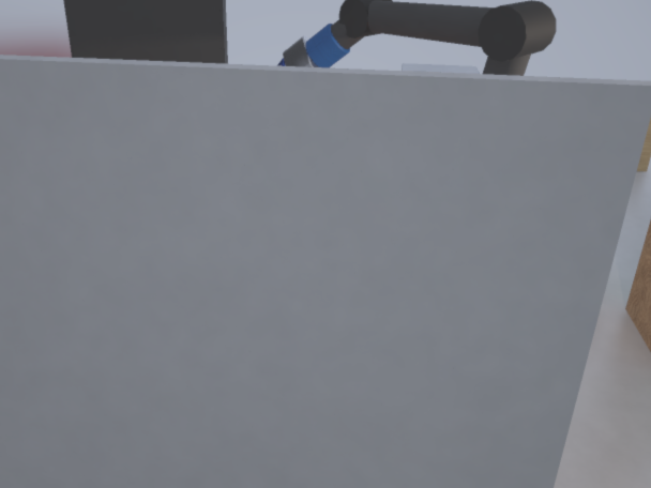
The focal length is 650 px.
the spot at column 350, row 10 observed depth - 4 ft
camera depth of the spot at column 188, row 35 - 4 ft
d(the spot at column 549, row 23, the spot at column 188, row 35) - 2 ft
